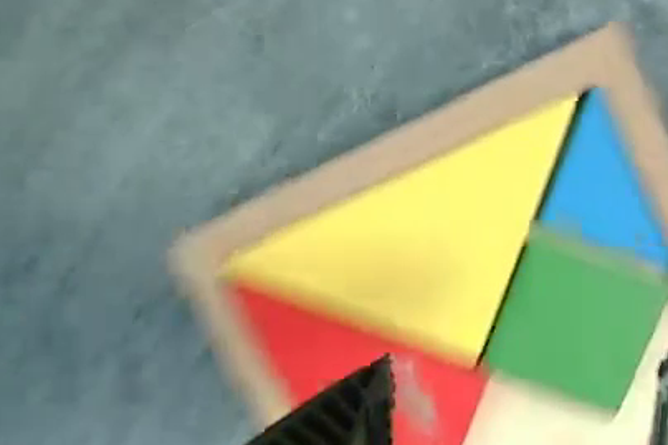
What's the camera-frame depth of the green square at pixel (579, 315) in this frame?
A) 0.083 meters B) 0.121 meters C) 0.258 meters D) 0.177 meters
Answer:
D)
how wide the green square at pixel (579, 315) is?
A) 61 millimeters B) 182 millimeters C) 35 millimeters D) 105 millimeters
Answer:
C)
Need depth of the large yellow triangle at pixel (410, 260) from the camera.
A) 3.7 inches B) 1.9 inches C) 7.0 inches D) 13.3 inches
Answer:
C)
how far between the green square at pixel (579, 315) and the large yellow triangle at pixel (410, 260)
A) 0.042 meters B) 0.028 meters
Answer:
A)
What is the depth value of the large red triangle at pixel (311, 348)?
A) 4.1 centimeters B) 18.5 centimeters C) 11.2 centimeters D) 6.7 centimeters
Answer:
B)
